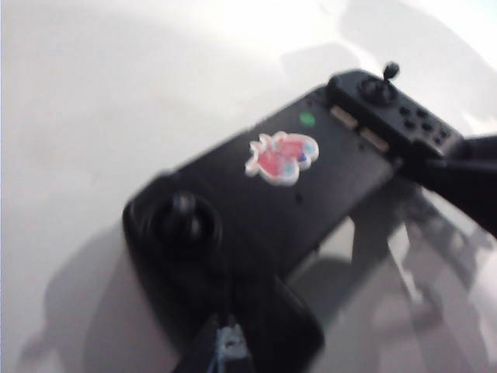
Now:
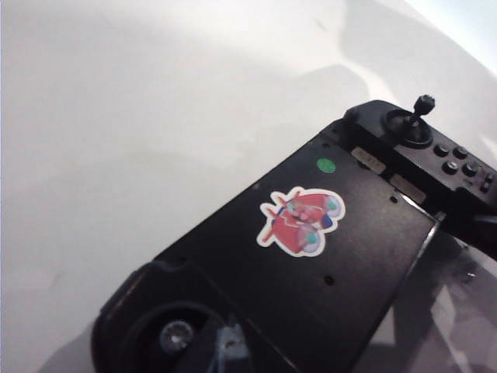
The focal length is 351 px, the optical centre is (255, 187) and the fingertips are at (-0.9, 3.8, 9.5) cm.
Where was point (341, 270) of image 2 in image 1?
[309, 192]
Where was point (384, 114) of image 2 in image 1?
[360, 79]
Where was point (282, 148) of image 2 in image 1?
[274, 104]
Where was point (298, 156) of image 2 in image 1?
[285, 110]
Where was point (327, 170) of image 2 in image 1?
[307, 122]
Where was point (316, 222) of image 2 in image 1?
[293, 157]
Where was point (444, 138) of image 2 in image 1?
[411, 101]
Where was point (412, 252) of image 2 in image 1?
[367, 184]
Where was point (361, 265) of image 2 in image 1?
[325, 190]
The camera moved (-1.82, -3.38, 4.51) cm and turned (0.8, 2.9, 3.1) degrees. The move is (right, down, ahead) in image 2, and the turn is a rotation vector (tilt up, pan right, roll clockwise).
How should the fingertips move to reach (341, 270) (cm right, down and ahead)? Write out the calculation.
In image 1: (309, 192)
Lens distortion: small
Corrected for the turn = (309, 192) rotated by (-0.8, -2.9, -3.1) degrees = (291, 194)
Disparity in y = 194 - 270 = -76 px
Pixels from centre = 194 - 187 = 7 px
Depth = (focal length · move down - pixels from centre · move ahead) / disparity = (351 · (-3.38) - 7 · 4.51) / (-76) = (-1186.38 - 31.57) / (-76) = -1217.95 / (-76) = 16.0 cm
Right of the camera = (x - centre x) · depth / focal length = (341 - 255) · 16.0 / 351 = 3.9 cm
Down from the camera = (y - centre y) · depth / focal length = (270 - 187) · 16.0 / 351 = 3.8 cm
Offset = (right, down, depth) - fingertips = (3.9, 3.8, 16.0) - (-0.9, 3.8, 9.5) = (4.8, 0.0, 6.5) cm
Would the fingertips close on that exact spot? no
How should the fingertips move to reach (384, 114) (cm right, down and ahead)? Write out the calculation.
In image 1: (360, 79)
Lens distortion: small
Corrected for the turn = (360, 79) rotated by (-0.8, -2.9, -3.1) degrees = (335, 81)
Disparity in x = 335 - 384 = -49 px
Pixels from centre = 335 - 255 = 80 px
Depth = (focal length · move right - pixels from centre · move ahead) / disparity = (351 · (-1.82) - 80 · 4.51) / (-49) = (-638.82 - 360.8) / (-49) = -999.62 / (-49) = 20.4 cm
Right of the camera = (x - centre x) · depth / focal length = (384 - 255) · 20.4 / 351 = 7.5 cm
Down from the camera = (y - centre y) · depth / focal length = (114 - 187) · 20.4 / 351 = -4.2 cm
Offset = (right, down, depth) - fingertips = (7.5, -4.2, 20.4) - (-0.9, 3.8, 9.5) = (8.4, -8.0, 10.9) cm
Would the fingertips close on that exact spot? no
